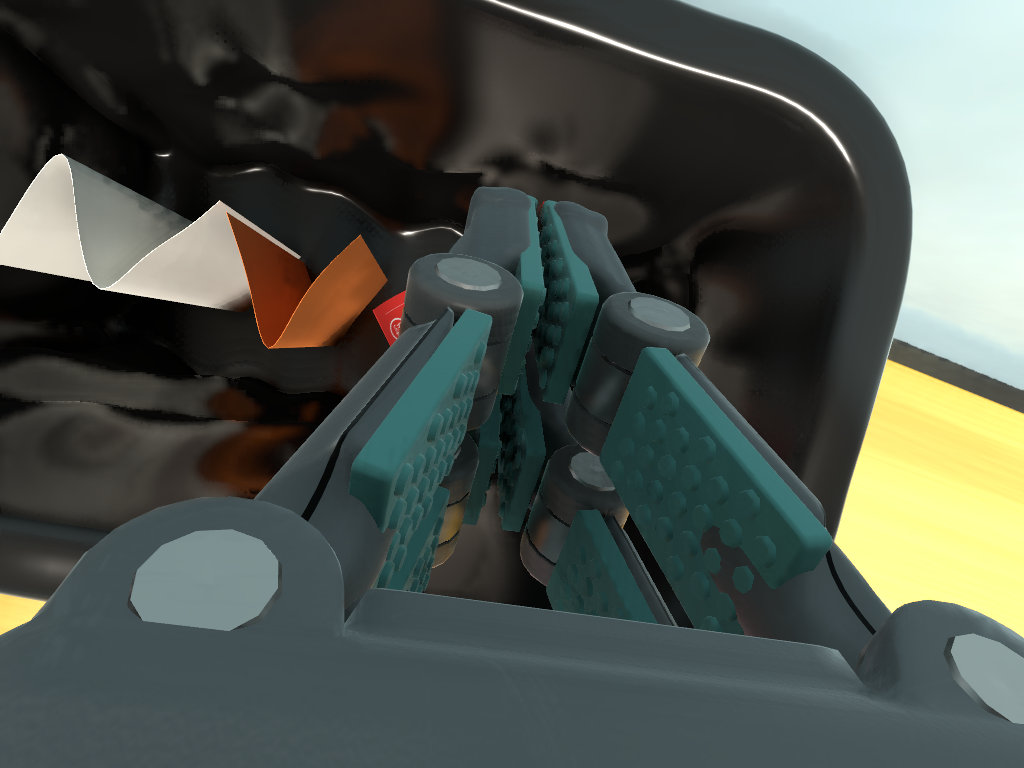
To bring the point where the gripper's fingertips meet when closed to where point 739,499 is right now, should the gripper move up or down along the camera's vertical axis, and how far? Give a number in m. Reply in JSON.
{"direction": "down", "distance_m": 0.021}

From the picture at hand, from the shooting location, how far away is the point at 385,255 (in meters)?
0.31

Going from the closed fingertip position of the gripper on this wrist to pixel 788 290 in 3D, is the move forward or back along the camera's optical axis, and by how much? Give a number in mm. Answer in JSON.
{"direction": "forward", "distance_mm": 50}

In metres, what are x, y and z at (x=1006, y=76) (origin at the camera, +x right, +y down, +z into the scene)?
(0.120, -0.075, 0.152)

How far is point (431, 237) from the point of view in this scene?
1.010ft

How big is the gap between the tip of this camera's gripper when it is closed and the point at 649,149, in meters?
0.09

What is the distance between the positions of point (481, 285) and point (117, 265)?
0.504ft

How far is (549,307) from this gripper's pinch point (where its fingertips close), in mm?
24

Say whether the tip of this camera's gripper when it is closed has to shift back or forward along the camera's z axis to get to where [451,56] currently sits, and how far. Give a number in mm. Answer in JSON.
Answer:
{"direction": "forward", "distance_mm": 38}

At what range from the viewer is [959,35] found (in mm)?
145

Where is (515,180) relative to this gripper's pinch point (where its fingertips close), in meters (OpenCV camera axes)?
(0.001, -0.067, 0.104)

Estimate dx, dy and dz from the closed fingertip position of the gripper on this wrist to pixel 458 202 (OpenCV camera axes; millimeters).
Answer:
(-24, -69, 140)

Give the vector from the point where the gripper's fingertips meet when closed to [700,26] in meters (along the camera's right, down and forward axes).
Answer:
(0.046, -0.079, 0.025)

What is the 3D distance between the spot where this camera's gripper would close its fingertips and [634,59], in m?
0.08

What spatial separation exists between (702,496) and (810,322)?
0.12 m

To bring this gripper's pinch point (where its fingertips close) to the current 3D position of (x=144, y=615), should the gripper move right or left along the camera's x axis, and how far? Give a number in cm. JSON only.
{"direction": "left", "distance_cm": 2.1}

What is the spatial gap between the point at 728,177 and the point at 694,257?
1.36 inches

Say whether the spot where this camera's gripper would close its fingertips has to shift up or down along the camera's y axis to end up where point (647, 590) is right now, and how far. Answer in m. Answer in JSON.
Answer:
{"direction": "down", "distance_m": 0.038}

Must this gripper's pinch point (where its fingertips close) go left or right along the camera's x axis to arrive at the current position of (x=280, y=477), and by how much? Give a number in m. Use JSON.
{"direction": "left", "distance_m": 0.021}

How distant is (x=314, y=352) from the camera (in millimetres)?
304
